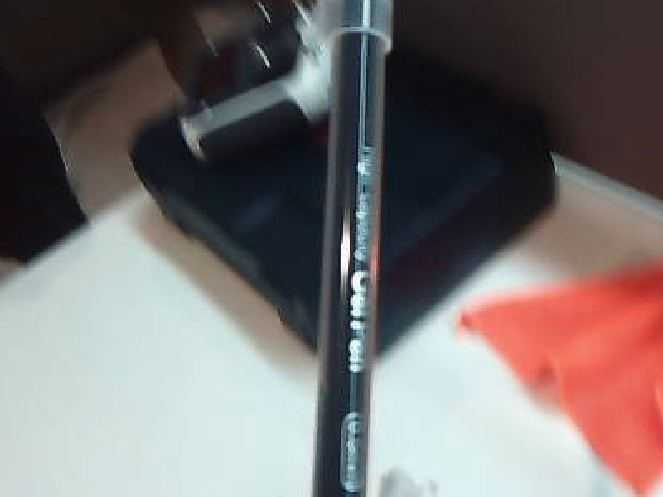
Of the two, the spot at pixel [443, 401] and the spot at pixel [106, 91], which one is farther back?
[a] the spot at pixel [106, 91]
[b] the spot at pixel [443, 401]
a

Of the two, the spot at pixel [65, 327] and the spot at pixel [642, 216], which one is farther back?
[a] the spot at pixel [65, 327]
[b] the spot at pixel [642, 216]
a

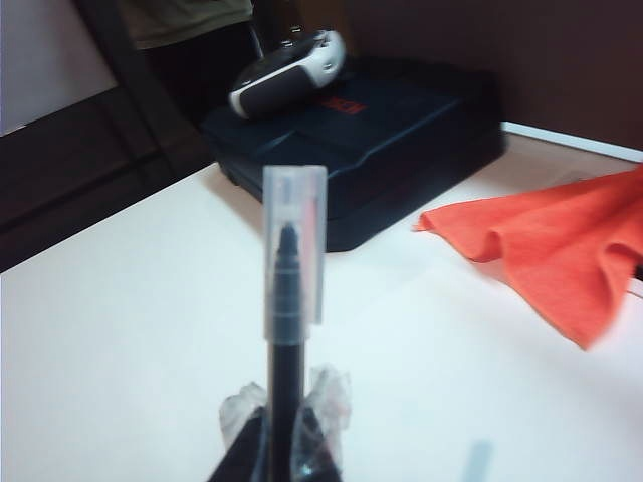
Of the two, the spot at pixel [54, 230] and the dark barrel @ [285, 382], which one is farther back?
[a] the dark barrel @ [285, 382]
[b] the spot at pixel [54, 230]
b

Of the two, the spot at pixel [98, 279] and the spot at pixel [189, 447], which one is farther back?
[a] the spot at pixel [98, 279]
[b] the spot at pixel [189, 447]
a

